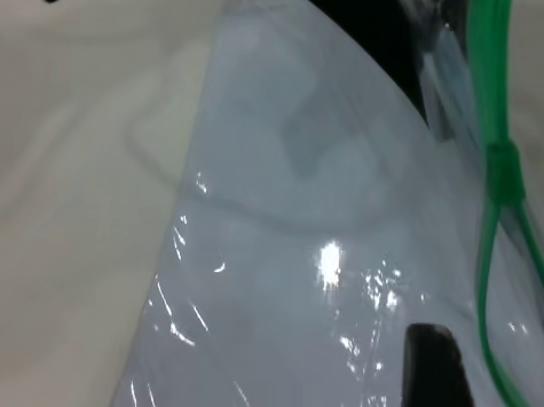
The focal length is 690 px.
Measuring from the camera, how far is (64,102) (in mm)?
371

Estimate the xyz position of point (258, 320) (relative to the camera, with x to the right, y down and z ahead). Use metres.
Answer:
(-0.006, 0.050, 0.298)

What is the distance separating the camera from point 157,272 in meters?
0.323

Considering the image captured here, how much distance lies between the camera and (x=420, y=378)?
104 mm

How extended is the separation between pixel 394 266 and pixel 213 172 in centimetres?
9.7

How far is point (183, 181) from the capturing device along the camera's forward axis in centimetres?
33.1

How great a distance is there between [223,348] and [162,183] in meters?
0.086

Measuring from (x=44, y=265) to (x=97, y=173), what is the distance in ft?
0.171

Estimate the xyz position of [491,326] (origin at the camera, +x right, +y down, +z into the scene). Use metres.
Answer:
(0.083, 0.046, 0.261)

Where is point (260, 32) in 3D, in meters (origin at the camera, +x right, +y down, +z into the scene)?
(-0.006, -0.083, 0.335)

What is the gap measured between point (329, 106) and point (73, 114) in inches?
5.50

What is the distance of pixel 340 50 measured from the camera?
0.316 m

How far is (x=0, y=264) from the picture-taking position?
14.20 inches

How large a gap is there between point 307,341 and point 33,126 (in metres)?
0.193

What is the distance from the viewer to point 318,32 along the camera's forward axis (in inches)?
12.69

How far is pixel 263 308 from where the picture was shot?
0.299 meters

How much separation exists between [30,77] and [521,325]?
0.282 meters

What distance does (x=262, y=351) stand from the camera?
0.963ft
